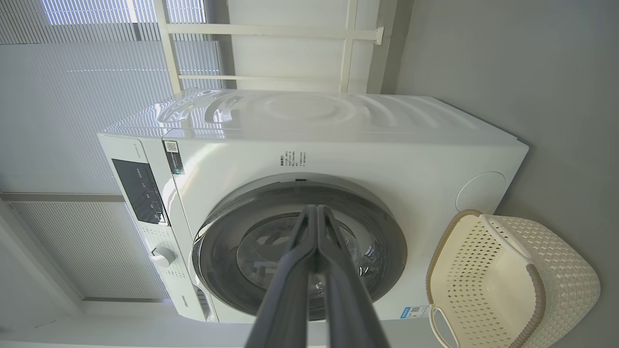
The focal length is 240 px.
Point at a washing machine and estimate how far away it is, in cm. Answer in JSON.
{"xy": [226, 157], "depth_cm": 40.8}
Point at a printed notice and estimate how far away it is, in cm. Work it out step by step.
Pixel: (293, 158)
Opposite edges: (279, 158), (306, 158)
Apparent span = 306 - 279 = 27 px
Actual span: about 4.7 cm
Depth = focal length * actual span / apparent span = 240 * 4.7 / 27 = 41.8 cm
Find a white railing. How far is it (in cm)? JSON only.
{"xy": [346, 33], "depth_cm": 101.2}
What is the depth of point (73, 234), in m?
1.54
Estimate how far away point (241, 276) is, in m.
0.55
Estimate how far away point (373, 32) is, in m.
1.01
